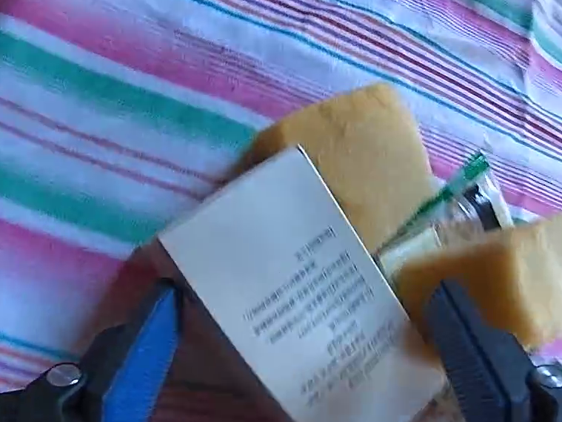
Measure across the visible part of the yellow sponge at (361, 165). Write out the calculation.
Actual size ≈ 5.5 cm
Endpoints: (304, 107), (410, 214)
Size in pixels = √((410 − 304)² + (214 − 107)²) = 151 px
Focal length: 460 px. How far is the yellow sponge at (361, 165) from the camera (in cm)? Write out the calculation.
Distance from the camera = focal length × actual size ÷ size in pixels = 460 × 5.5 ÷ 151 = 16.8 cm
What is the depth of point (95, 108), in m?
0.156
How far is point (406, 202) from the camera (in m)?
0.166
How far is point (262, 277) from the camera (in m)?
0.119
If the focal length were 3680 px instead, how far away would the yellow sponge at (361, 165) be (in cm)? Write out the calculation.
Distance from the camera = focal length × actual size ÷ size in pixels = 3680 × 5.5 ÷ 151 = 134.0 cm
